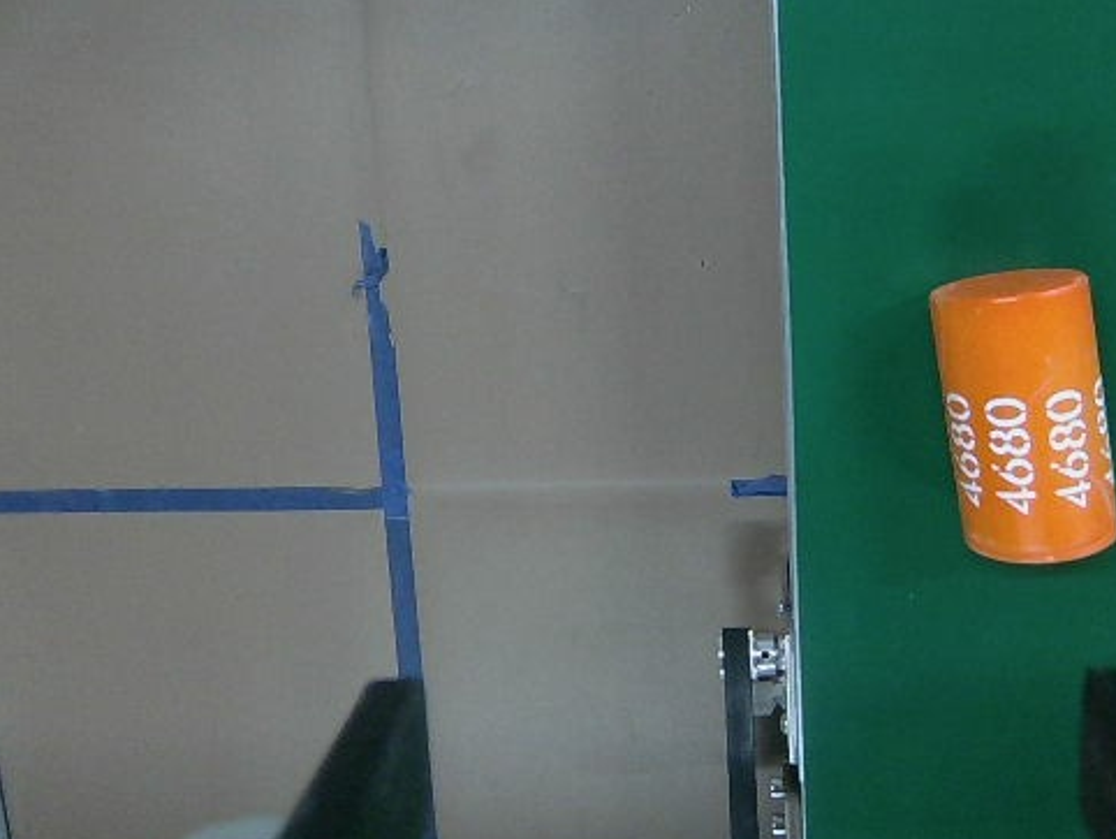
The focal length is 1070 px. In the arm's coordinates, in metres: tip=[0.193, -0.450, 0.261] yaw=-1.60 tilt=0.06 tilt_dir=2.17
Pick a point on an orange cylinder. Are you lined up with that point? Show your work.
Orange cylinder: at (1017, 332)
Spot straight below the gripper: (733, 374)
Error right in the picture ≈ 0.081 m
Error up in the picture ≈ 0.032 m
Picture right, in the arm's axes = (cos(yaw), sin(yaw)) = (cos(-1.60), sin(-1.60)) = (-0.029, -1.000)
Picture up, in the arm's axes = (-sin(yaw), cos(yaw)) = (1.000, -0.029)
Move = error right × picture right + error up × picture up = 0.081 × (-0.029, -1.000) + 0.032 × (1.000, -0.029) = (0.030, -0.082) m
New position = tip + move = (0.193, -0.450) + (0.030, -0.082) = (0.223, -0.532) m
Distance to move = √(0.030² + (-0.082)²) = 0.087 m
Lined up (within 0.02 m)? 0.087 ≥ 0.02, so no
